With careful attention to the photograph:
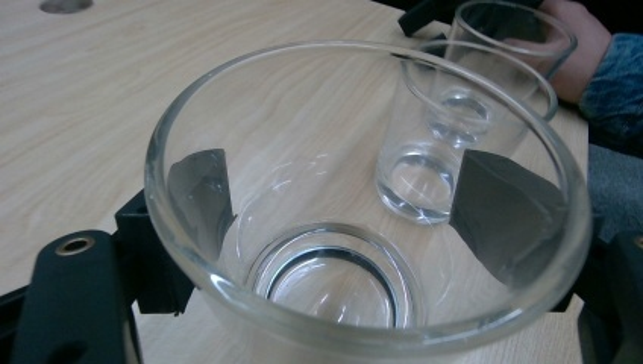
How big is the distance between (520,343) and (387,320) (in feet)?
0.236

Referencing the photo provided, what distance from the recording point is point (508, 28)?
0.244 metres

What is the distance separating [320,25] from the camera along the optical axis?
371 millimetres

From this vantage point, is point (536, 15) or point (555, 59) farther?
point (536, 15)

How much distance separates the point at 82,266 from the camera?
0.202ft

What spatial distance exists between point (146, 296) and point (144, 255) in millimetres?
11

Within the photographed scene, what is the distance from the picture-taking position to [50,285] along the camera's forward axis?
0.057 m

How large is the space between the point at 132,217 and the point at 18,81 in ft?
0.949

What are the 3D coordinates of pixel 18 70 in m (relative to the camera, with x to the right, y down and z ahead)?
(-0.249, -0.092, 0.269)

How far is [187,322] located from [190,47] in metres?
0.261

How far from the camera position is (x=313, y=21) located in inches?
14.76

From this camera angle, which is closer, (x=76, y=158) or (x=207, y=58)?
(x=76, y=158)

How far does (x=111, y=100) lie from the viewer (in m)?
0.254

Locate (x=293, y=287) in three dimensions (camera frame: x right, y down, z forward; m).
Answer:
(-0.013, 0.050, 0.156)

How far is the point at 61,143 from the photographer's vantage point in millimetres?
220

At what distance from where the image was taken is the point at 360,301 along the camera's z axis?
0.508ft

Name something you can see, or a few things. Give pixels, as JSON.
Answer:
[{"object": "clear glass", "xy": [364, 205]}]
